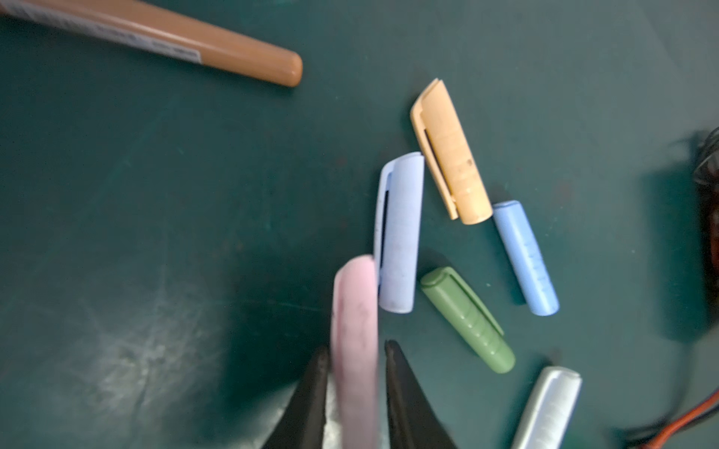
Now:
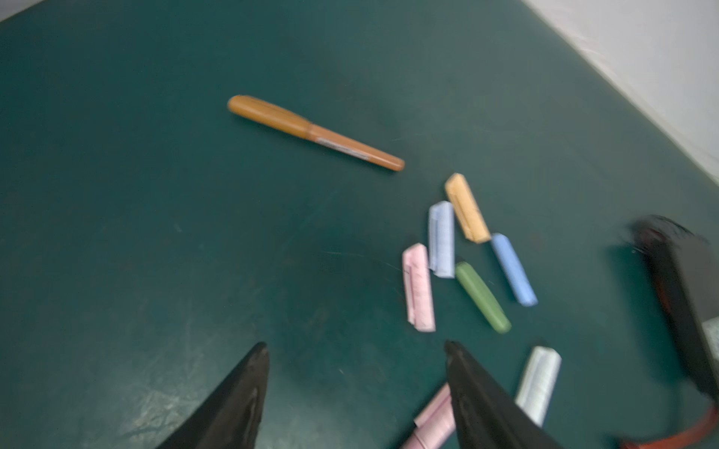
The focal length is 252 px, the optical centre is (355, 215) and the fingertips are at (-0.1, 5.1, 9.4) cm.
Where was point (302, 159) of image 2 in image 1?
out of view
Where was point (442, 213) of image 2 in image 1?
[404, 178]
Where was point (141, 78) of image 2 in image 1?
out of view
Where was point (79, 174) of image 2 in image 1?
out of view
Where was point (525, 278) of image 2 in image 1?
[544, 272]
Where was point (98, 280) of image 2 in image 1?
out of view
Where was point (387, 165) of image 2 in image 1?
[266, 74]
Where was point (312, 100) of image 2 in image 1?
out of view
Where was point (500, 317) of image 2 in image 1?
[503, 352]
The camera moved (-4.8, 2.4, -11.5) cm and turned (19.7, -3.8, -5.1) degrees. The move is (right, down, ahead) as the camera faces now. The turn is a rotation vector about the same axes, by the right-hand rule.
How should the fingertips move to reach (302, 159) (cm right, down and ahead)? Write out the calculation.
Match in image 1: out of view, so can't triangulate
Depth ≈ 19.7 cm
Right of the camera ≈ -4.1 cm
Down from the camera ≈ -4.1 cm
From the fingertips = (right, down, depth) - fingertips = (-4.1, -4.1, 19.7) - (-0.1, 5.1, 9.4) = (-4.0, -9.2, 10.3) cm
Between the fingers? no
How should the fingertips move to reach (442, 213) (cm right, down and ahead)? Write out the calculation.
Match in image 1: (404, 178)
Lens distortion: small
Without the rotation = (404, 178) rotated by (-19.7, 3.8, 5.1) degrees = (422, 271)
Disparity in y = 271 - 213 = 58 px
Pixels from centre = 271 - 215 = 56 px
Depth = (focal length · move down - pixels from centre · move ahead) / disparity = (252 · 2.4 - 56 · (-11.5)) / 58 = (604.8 - (-644)) / 58 = 1248.8 / 58 = 21.5 cm
Right of the camera = (x - centre x) · depth / focal length = (442 - 355) · 21.5 / 252 = 7.4 cm
Down from the camera = (y - centre y) · depth / focal length = (213 - 215) · 21.5 / 252 = -0.2 cm
From the fingertips = (right, down, depth) - fingertips = (7.4, -0.2, 21.5) - (-0.1, 5.1, 9.4) = (7.5, -5.3, 12.1) cm
Between the fingers? no
